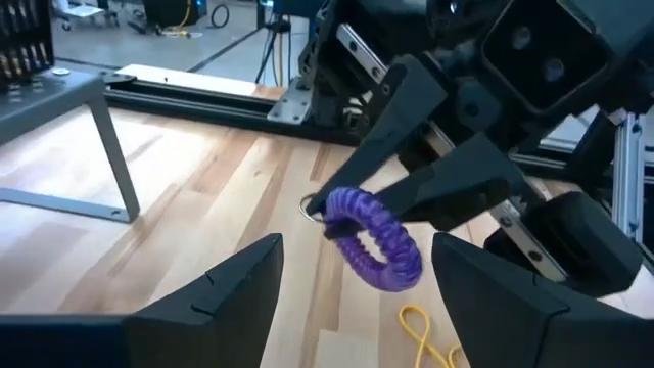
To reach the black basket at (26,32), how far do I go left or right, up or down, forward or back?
Left 190 mm, up 76 mm, forward 117 mm
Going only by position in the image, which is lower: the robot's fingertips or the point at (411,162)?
The robot's fingertips
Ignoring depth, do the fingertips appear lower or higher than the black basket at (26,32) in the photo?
Lower
